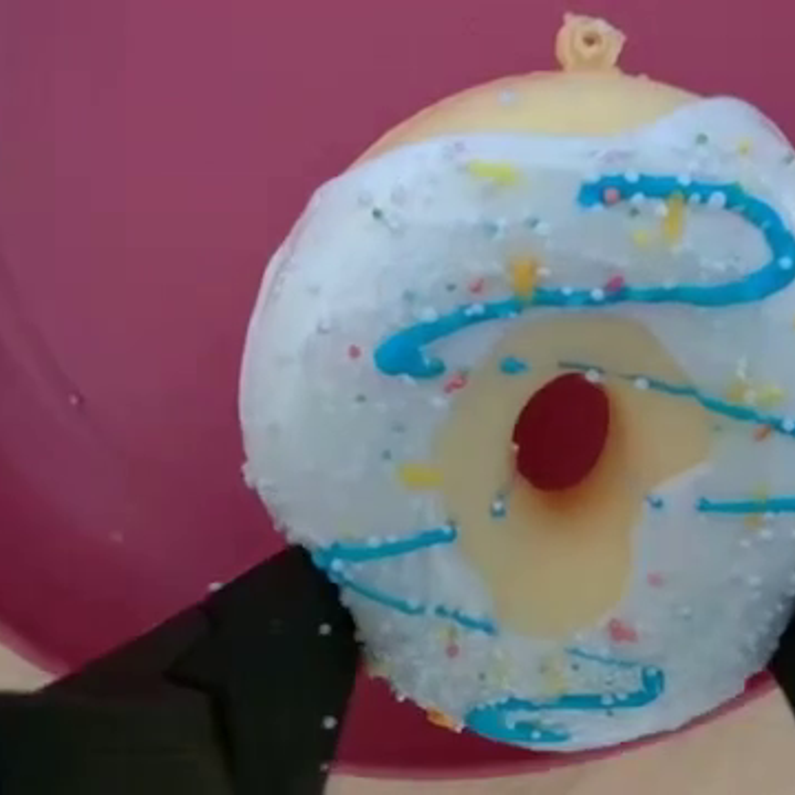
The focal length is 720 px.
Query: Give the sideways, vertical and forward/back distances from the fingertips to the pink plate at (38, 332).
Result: Left by 8.6 cm, then up by 2.6 cm, then forward by 2.0 cm
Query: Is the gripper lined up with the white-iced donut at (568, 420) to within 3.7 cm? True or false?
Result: True
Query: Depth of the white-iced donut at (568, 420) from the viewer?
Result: About 10.6 cm
